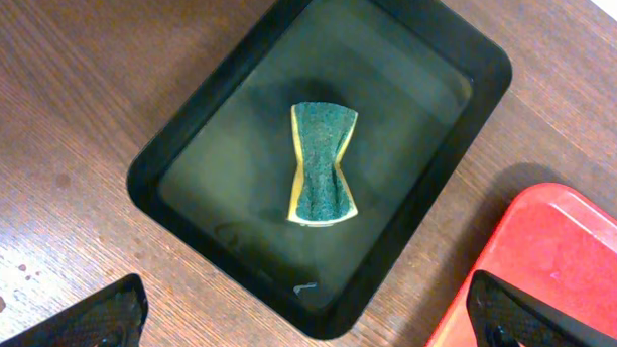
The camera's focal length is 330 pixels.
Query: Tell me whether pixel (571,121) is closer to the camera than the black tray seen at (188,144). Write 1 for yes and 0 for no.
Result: 0
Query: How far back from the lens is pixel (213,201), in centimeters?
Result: About 26.1 cm from the camera.
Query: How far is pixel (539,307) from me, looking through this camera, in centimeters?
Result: Looks like 7.1 cm.
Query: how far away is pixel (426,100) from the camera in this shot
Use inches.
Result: 11.7 in from the camera.
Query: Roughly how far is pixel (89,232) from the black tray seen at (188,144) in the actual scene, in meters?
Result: About 0.100 m apart.
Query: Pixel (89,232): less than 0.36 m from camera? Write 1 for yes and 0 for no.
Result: 1
